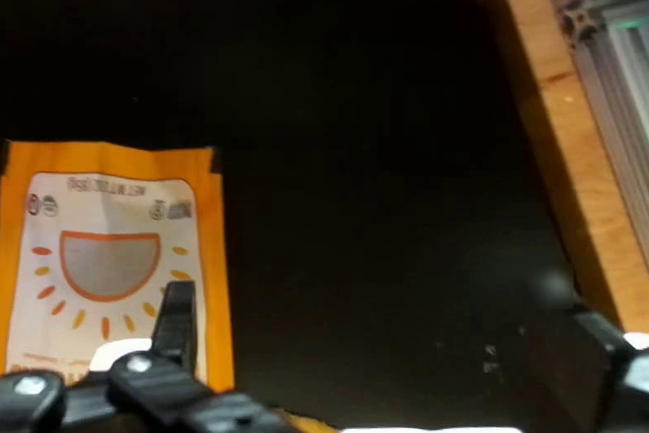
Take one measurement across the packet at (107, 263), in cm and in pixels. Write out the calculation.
Real span ≈ 12.1 cm
Edges: (107, 341), (109, 144)
Span in the image = √((109 − 107)² + (341 − 144)²) = 197 px
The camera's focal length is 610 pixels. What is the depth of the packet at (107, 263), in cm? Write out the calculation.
Distance from the camera = focal length × real span / span in the image = 610 × 12.1 / 197 = 37.5 cm
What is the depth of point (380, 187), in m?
0.398
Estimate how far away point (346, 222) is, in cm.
39.1
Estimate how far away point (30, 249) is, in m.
0.363
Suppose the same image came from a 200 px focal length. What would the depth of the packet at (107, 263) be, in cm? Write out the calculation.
Distance from the camera = focal length × real span / span in the image = 200 × 12.1 / 197 = 12.3 cm
